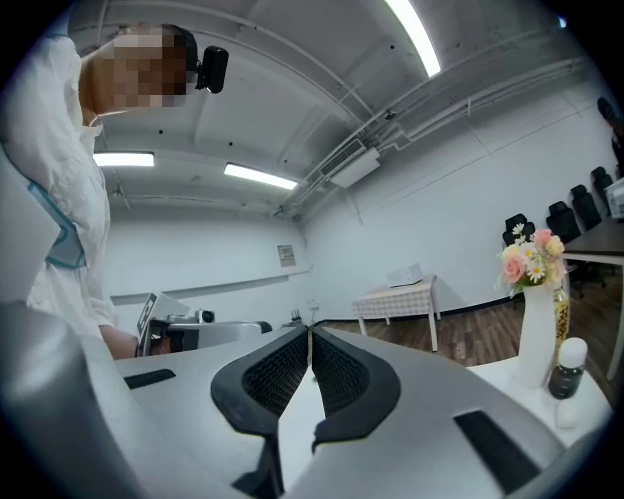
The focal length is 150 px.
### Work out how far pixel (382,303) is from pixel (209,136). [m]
About 3.20m

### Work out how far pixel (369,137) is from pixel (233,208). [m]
About 2.90m

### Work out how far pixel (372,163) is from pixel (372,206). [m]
About 0.79m

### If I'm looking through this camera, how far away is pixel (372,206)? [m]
About 2.73m

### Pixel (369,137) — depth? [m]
About 2.08m

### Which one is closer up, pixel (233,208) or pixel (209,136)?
Pixel (209,136)

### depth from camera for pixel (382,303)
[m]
About 1.64m

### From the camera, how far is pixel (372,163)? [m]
About 2.32m

